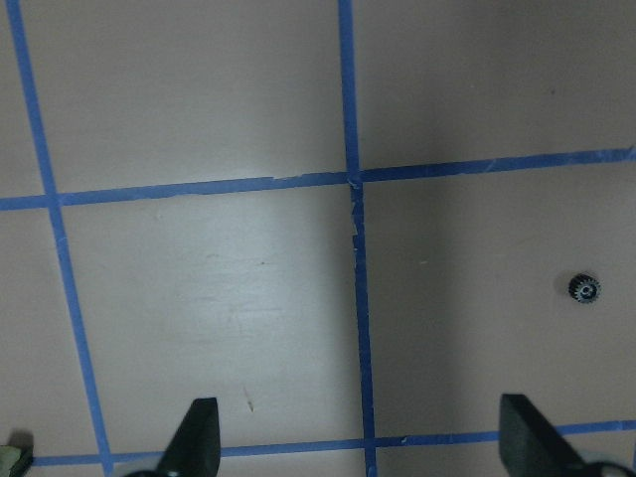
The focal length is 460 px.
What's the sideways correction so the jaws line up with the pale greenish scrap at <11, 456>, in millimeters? 282 mm left or so.
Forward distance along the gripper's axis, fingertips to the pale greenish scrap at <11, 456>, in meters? Close to 0.218 m.
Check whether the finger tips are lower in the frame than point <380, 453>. No.
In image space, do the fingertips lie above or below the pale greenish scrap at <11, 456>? The fingertips appear above the pale greenish scrap at <11, 456> in the picture.
